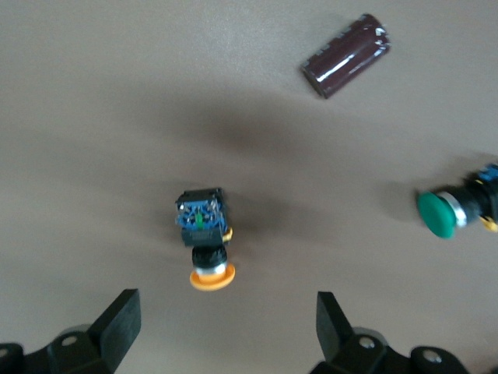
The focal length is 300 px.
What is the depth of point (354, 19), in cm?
20.7
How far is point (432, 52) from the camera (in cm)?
21.3
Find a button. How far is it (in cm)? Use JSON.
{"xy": [205, 241], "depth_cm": 24.0}
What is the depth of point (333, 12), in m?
0.206
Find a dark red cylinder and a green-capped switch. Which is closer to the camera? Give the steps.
Dark red cylinder: at (346, 55), depth ~ 19.4 cm
Green-capped switch: at (448, 209), depth ~ 22.5 cm
Compare the depths: 19.4 < 22.5
Closer: dark red cylinder
